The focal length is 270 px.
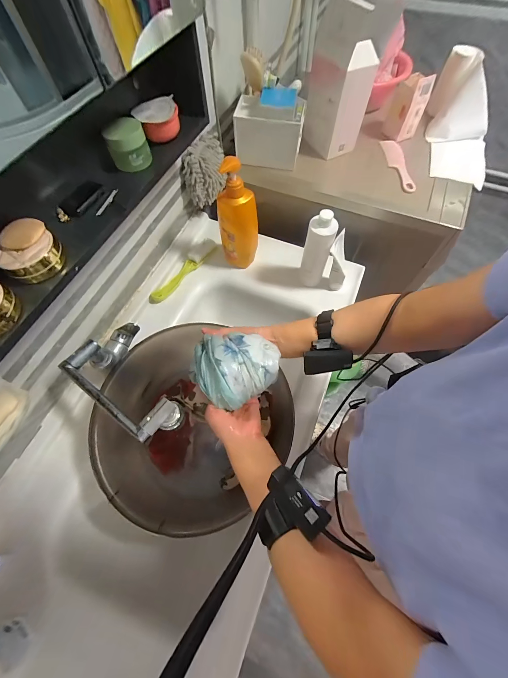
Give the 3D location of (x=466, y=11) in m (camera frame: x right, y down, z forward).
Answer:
(0.858, -1.320, 1.089)

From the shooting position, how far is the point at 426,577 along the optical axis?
0.210 meters

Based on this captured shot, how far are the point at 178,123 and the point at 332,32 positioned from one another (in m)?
0.392

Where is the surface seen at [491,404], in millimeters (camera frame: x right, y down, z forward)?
(192, 53, 219)

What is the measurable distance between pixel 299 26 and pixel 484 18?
813 millimetres

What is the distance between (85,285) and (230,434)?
396mm

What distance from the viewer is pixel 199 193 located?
0.691 meters

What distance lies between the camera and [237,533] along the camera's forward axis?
0.582 meters

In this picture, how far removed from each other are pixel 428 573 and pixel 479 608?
1.82 inches

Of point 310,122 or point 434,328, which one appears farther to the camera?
point 310,122

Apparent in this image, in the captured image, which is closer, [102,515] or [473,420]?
[473,420]

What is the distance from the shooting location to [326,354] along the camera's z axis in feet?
1.311

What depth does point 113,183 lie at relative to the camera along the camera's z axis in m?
0.437

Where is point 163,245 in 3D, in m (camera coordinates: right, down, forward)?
(-0.234, -0.242, 0.698)

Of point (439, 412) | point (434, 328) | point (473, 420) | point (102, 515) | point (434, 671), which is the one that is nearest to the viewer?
point (434, 671)

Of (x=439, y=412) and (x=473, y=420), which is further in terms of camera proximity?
(x=439, y=412)

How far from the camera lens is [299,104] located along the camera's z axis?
0.638 metres

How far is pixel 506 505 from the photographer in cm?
18.5

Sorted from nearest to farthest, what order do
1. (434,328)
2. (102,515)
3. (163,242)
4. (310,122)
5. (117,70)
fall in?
1. (434,328)
2. (102,515)
3. (163,242)
4. (310,122)
5. (117,70)

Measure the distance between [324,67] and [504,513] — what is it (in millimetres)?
865

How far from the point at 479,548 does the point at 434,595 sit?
4.9 cm

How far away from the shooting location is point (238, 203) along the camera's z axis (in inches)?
22.30

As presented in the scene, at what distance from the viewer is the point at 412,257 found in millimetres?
690
